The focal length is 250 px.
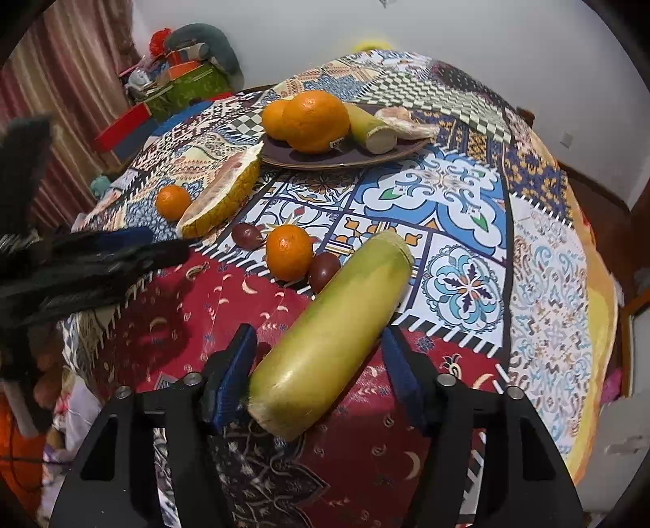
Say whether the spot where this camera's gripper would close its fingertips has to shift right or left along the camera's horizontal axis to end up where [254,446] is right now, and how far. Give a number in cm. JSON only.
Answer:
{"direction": "left", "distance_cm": 3.1}

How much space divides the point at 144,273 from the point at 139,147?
1.11 metres

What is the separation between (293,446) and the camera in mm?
95

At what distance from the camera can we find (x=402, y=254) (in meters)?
0.13

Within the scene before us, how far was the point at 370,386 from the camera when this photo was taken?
4.37 inches

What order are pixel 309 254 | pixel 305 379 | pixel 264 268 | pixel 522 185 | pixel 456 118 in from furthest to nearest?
pixel 456 118 > pixel 522 185 > pixel 264 268 > pixel 309 254 > pixel 305 379

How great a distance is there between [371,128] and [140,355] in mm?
256

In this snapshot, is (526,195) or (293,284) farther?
(526,195)

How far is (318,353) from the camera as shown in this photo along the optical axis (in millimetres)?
98

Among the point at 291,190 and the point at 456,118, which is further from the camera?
the point at 456,118

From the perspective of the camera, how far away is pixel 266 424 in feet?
0.28

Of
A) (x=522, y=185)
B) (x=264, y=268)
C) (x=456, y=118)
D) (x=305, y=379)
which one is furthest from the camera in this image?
(x=456, y=118)

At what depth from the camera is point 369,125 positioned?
0.20m

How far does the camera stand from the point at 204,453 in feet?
0.15

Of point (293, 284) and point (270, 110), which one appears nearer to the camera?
point (293, 284)

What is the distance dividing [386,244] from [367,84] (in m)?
0.42

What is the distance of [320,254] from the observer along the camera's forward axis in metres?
0.15

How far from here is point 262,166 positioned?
0.796 ft

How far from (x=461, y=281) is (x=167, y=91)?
1714 millimetres

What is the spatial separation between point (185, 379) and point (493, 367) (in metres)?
0.15

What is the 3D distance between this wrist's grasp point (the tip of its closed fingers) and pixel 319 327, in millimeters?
28

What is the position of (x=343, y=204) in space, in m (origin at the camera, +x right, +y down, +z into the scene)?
(0.020, -0.051, 0.191)

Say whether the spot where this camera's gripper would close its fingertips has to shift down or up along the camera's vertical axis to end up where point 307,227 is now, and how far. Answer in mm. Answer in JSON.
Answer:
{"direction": "up", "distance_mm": 67}

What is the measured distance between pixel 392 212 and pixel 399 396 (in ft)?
0.43

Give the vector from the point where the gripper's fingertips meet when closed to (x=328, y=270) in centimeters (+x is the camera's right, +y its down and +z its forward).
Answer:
(0.5, -3.6, 1.3)

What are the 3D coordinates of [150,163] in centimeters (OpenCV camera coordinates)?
(-28.8, -18.2, 33.6)

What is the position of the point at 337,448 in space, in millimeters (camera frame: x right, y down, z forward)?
(9, 81, 93)
